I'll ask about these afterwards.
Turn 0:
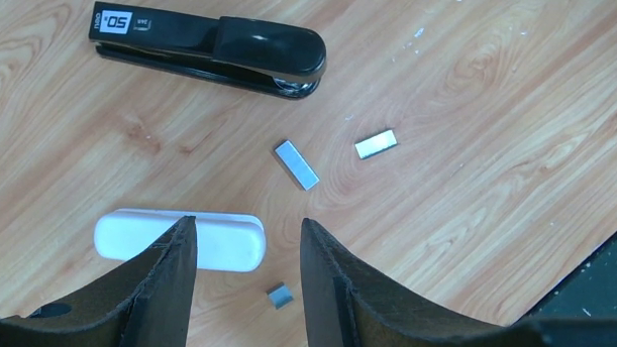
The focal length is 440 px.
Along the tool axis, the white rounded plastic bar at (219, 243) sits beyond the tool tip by 5 centimetres.
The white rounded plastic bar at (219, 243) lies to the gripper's left.
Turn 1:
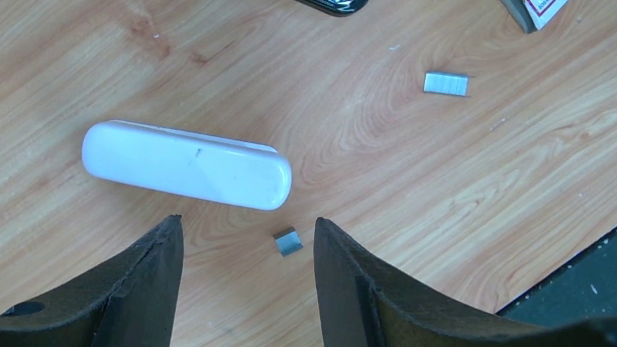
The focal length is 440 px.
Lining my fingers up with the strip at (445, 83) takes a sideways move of 12 centimetres to the right.
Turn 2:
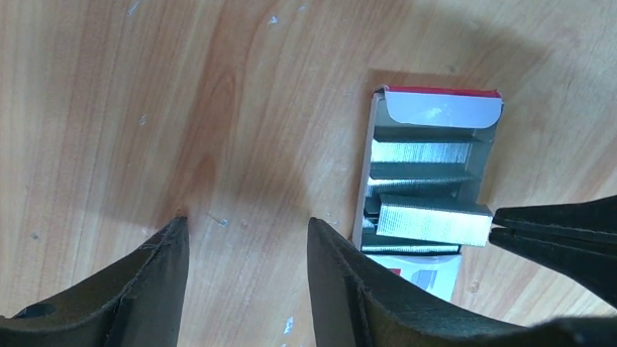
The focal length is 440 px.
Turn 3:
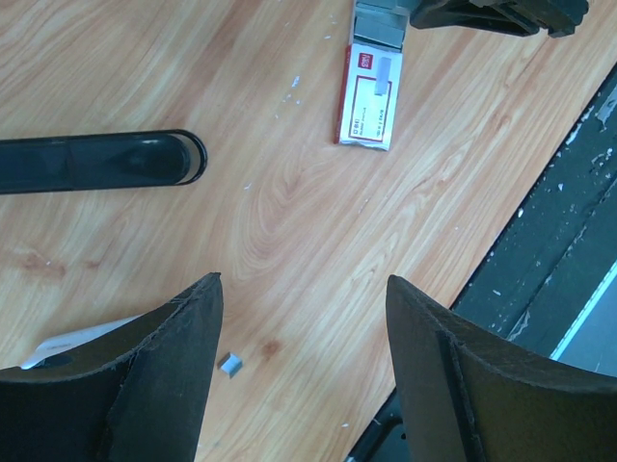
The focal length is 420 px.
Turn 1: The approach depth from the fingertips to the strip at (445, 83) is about 13 centimetres.
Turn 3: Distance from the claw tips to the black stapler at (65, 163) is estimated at 15 centimetres.
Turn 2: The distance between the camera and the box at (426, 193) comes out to 15 centimetres.
